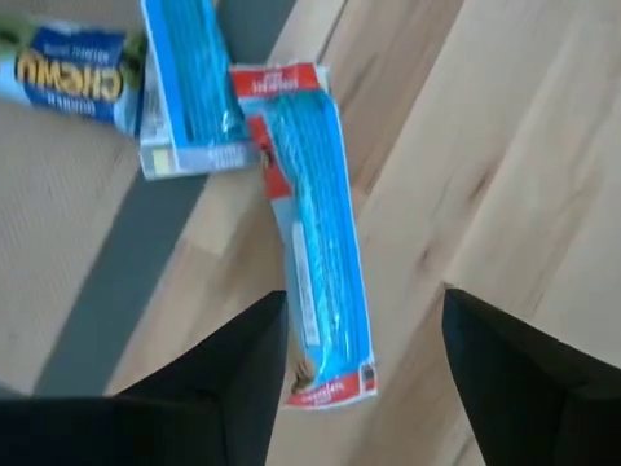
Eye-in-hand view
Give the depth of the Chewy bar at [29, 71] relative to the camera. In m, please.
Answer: approximately 0.150 m
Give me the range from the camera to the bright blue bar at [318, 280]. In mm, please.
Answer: approximately 152 mm
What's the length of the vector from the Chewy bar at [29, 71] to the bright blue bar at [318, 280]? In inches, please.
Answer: approximately 5.0 in
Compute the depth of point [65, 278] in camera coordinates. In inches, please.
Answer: approximately 7.0 in
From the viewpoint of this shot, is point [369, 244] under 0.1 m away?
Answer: no
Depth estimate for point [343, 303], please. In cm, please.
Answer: approximately 15.7 cm
